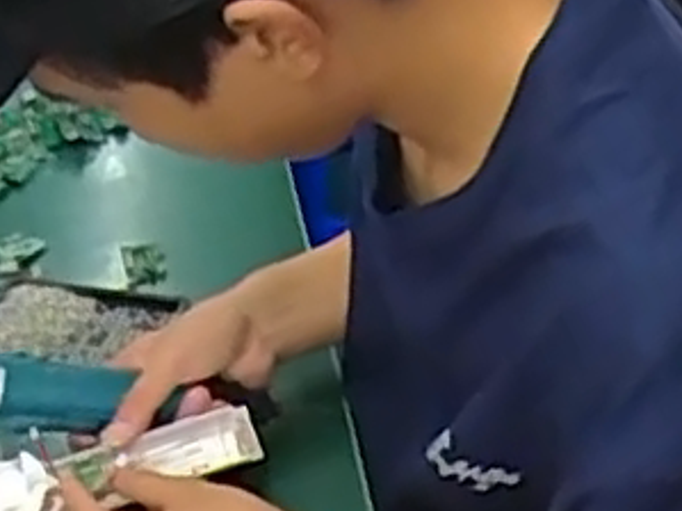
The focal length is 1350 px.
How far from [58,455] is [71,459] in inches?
0.42

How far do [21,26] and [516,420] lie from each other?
31.0cm

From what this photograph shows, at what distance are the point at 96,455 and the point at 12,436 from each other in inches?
2.22

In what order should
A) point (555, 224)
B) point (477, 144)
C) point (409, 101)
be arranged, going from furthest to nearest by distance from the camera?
point (477, 144) → point (409, 101) → point (555, 224)

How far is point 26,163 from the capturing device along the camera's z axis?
3.902 ft

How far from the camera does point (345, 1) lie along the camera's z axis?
537mm

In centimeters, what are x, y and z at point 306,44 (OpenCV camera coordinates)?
(-1.3, -8.3, 53.3)

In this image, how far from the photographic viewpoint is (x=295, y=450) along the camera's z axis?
0.858 metres

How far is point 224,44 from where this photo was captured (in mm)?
520

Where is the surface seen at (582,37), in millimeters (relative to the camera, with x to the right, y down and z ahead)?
(106, -96, 586)

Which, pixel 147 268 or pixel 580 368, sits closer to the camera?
pixel 580 368

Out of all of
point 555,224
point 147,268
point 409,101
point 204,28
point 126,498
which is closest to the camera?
point 204,28

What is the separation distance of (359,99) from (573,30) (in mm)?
100

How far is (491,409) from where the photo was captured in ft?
2.210

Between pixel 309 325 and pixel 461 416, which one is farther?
pixel 309 325

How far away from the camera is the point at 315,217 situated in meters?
1.226

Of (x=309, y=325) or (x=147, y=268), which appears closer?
(x=309, y=325)

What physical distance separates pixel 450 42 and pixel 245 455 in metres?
0.314

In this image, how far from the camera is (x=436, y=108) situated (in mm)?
654

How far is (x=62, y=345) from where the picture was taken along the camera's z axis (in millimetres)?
970

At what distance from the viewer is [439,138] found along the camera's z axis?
67.4cm

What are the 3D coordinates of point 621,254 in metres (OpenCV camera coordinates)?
(0.115, 0.000, 0.548)

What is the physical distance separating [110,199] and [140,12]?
2.270 feet
